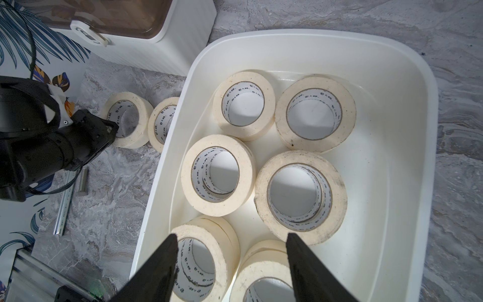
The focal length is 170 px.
Question: Teleop here, how wide is the roll at pixel 247,128 so I can set the jaws? Reply in plain English.
Answer: About 11.8 cm, judging by the image.

Question: Can you tell how far the roll at pixel 247,128 is from the camera? Reply in plain English.
Answer: 29.9 cm from the camera.

Question: Estimate the camera's range to the shallow off-white plastic storage box at pixel 373,254. Reply in plain English.
Answer: Depth: 22.8 cm.

